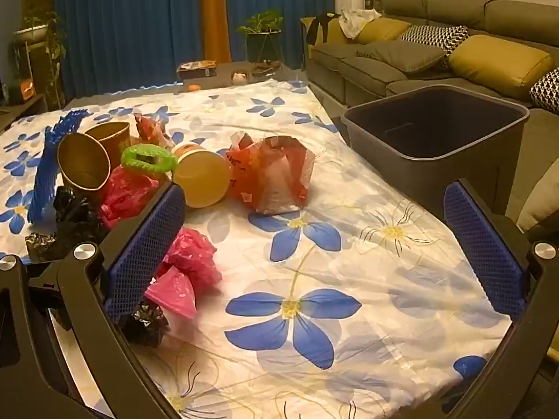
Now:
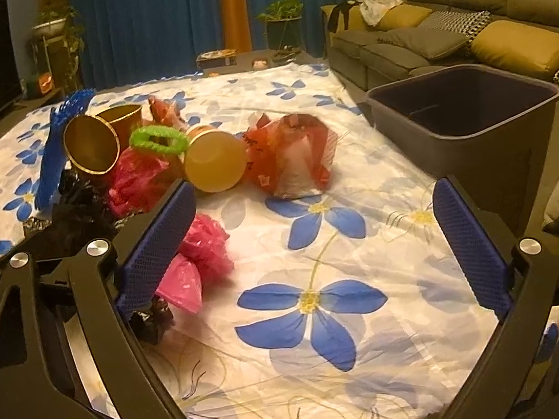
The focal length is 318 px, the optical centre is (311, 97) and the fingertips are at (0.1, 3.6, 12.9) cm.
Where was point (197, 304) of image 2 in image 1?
[192, 311]
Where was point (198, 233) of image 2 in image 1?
[189, 247]
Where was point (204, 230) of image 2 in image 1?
[194, 244]
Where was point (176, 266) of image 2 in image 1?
[171, 277]
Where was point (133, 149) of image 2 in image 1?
[124, 167]
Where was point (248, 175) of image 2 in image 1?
[231, 192]
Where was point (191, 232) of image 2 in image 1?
[183, 246]
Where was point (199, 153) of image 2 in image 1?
[186, 171]
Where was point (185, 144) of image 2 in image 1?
[173, 163]
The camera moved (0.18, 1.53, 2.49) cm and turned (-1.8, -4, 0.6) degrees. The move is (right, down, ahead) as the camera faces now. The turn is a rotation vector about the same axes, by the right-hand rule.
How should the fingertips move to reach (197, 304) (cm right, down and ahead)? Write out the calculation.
Match in image 1: (192, 311)
Lens distortion: too large to triangulate
Depth ≈ 15.9 cm
Right of the camera ≈ -7.2 cm
Down from the camera ≈ 13.0 cm
Offset = (right, down, depth) - fingertips = (-7.2, 13.0, 15.9) - (0.1, 3.6, 12.9) = (-7.3, 9.4, 3.0) cm
Would closing now pinch that exact spot? no
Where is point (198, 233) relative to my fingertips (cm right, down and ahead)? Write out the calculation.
Match in image 1: (189, 247)
Lens distortion: too large to triangulate
Depth ≈ 21.2 cm
Right of the camera ≈ -8.5 cm
Down from the camera ≈ 10.2 cm
Offset = (right, down, depth) - fingertips = (-8.5, 10.2, 21.2) - (0.1, 3.6, 12.9) = (-8.6, 6.6, 8.3) cm
Would closing now pinch that exact spot? no
